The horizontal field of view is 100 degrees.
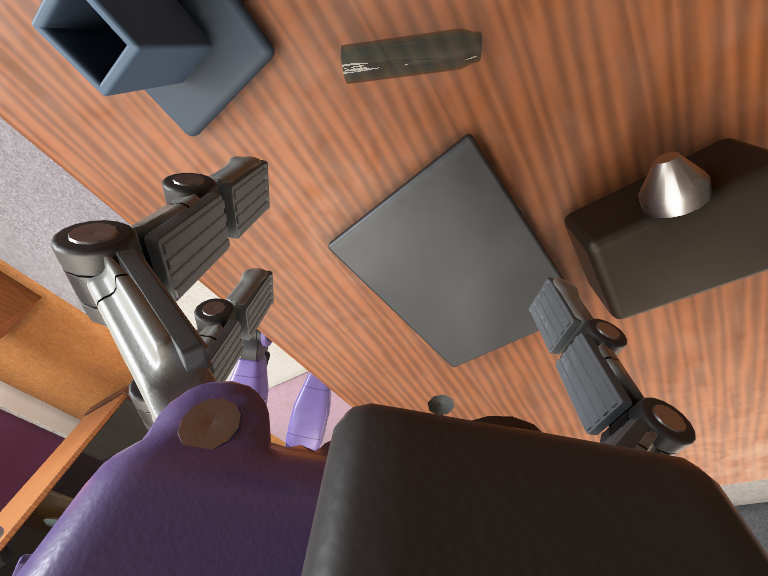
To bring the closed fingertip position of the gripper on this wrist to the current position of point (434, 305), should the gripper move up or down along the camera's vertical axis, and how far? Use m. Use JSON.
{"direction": "down", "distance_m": 0.028}

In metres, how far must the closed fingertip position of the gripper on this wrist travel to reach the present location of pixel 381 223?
0.146

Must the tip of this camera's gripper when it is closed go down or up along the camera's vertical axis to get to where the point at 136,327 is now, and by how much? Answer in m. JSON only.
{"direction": "down", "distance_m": 0.017}

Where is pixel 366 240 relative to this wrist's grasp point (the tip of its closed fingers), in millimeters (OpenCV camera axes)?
(-27, -35, 149)

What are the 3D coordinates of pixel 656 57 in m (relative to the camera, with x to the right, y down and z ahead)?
(0.181, -0.153, 0.214)

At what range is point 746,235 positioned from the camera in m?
0.221

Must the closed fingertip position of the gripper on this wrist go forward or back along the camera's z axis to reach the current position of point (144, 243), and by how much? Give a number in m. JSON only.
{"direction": "back", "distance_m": 0.072}

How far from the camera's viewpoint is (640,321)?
348mm

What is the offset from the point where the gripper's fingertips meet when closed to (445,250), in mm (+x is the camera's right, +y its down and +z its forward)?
(47, -25, 148)

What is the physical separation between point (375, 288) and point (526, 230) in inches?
6.00

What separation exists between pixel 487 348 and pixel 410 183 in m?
0.214

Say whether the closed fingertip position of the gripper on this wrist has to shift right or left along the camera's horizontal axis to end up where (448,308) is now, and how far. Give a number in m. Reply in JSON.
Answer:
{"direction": "right", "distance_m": 0.058}

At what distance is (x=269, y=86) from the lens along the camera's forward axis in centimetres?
24.3

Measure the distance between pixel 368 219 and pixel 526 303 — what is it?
18.3cm

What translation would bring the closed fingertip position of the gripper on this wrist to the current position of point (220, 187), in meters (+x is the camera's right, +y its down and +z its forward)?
(-0.064, -0.023, -0.048)

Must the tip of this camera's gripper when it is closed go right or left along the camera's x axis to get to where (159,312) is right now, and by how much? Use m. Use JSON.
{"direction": "left", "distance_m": 0.052}

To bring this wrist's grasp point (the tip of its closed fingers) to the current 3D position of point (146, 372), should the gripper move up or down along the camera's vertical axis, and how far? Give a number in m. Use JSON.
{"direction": "down", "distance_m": 0.024}

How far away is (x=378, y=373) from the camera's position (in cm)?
43.9

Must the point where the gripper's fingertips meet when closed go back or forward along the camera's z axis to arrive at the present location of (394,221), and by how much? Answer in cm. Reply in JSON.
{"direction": "forward", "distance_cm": 13.5}

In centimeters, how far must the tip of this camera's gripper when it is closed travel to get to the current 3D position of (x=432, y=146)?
15.0
